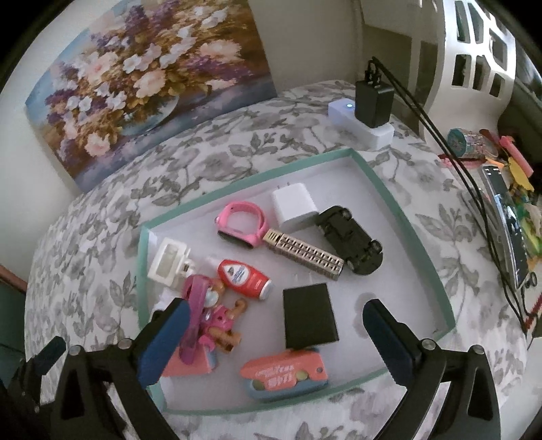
In this image, the depth of the shallow teal-rimmed cardboard tray near 402,259 is roughly 18.4 cm.
Judging by eye, the spot at 306,199 is 20.8 cm from the camera.
In camera coordinates, the spot at 442,154 has a depth of 24.3 cm.
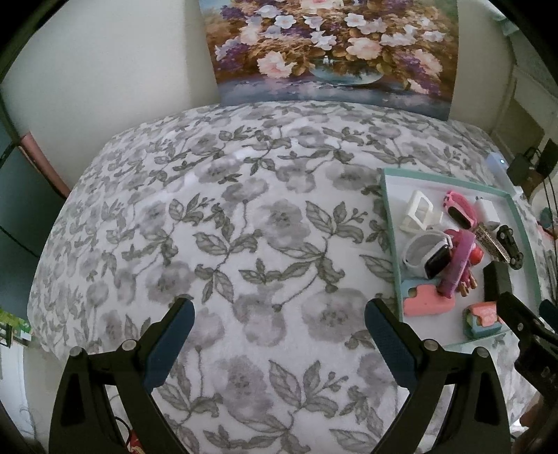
In this image, the depth of the spot at 145,275 is roughly 25.7 cm.
Judging by eye, the teal-rimmed white tray near 390,224 is 22.6 cm from the camera.
In camera coordinates, the floral cloth near 209,227 has a depth of 28.1 cm.
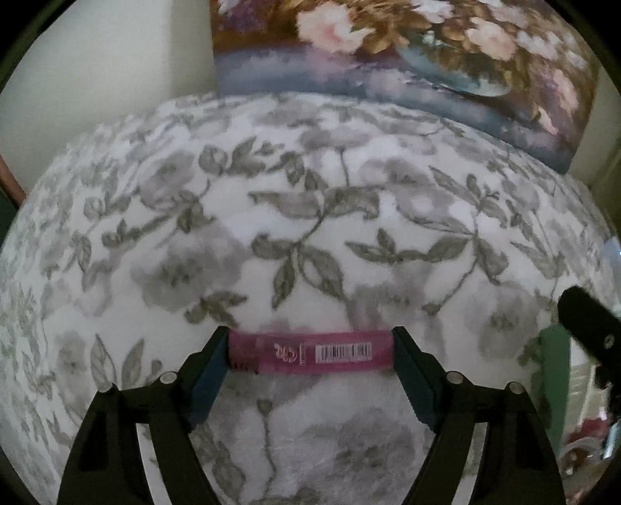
In this image, the depth of the spot at 336,264 is roughly 13.5 cm.
Judging by eye, the floral bedspread near 311,233 is 14.5 cm from the camera.
In camera coordinates, the pink box near 311,352 has a depth of 10.4 cm.
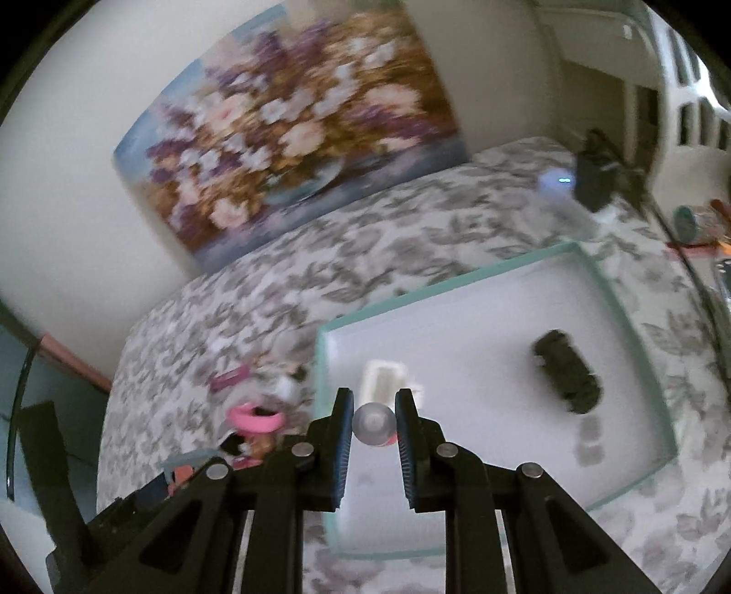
In this image, the depth of the blurred floral painting near 292,128 is roughly 36.0 cm.
Judging by eye, the spot at 450,364 is 24.9 cm from the camera.
In camera coordinates, the spot at 229,475 has a depth of 6.1 cm.
